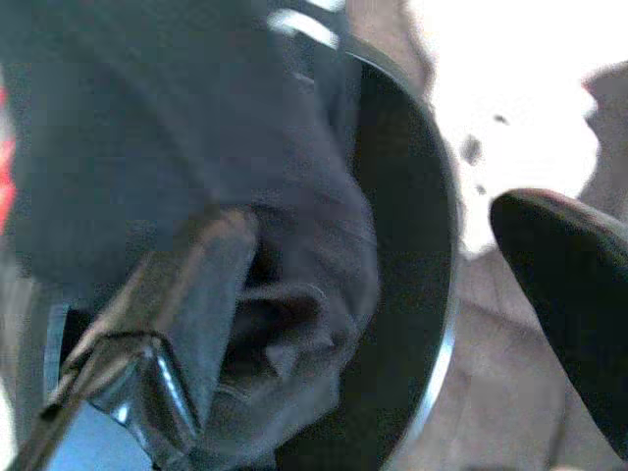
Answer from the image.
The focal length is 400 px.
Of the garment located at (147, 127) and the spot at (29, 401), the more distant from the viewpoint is the spot at (29, 401).
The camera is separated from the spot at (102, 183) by 0.091 metres.
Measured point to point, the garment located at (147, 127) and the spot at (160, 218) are 0.021 metres apart.
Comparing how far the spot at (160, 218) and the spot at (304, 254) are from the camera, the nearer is the spot at (160, 218).
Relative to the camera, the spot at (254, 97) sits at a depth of 0.103 metres.
